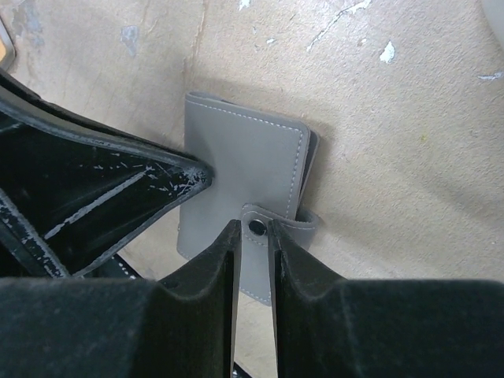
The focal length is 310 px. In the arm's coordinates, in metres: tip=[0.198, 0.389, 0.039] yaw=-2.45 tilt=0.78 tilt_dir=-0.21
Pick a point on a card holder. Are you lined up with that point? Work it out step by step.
Card holder: pixel (260, 153)
Going straight down, the gripper lands at: (260, 222)
Gap right in the image ≈ -0.002 m
Gap up in the image ≈ 0.033 m
Image right, in the arm's axes = (cos(yaw), sin(yaw)) = (cos(-2.45), sin(-2.45)) = (-0.770, -0.638)
Image up, in the arm's axes = (-sin(yaw), cos(yaw)) = (0.638, -0.770)
Move = gap right × image right + gap up × image up = -0.002 × (-0.770, -0.638) + 0.033 × (0.638, -0.770) = (0.023, -0.024) m
New position = tip + move = (0.198, 0.389) + (0.023, -0.024) = (0.221, 0.365) m
Length of the move = √(0.023² + (-0.024)²) = 0.033 m
Lined up (within 0.02 m)? 0.033 ≥ 0.02, so no
